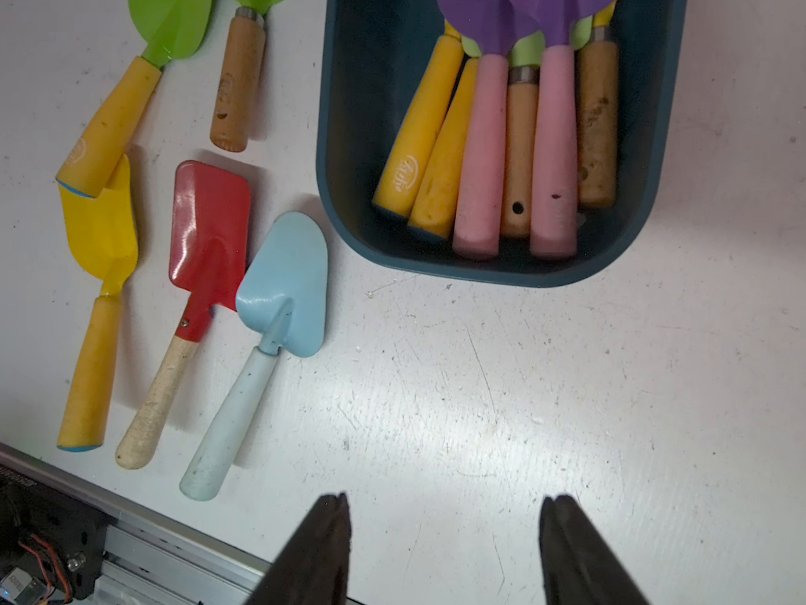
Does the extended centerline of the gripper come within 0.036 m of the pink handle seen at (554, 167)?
no
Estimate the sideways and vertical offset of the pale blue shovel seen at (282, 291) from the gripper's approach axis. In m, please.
left 0.123 m and down 0.047 m
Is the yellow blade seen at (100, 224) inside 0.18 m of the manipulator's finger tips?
no
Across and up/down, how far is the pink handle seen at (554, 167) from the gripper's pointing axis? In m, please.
right 0.051 m and up 0.042 m
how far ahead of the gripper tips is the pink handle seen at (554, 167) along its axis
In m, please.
0.159 m
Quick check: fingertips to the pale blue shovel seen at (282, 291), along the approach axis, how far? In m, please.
0.196 m
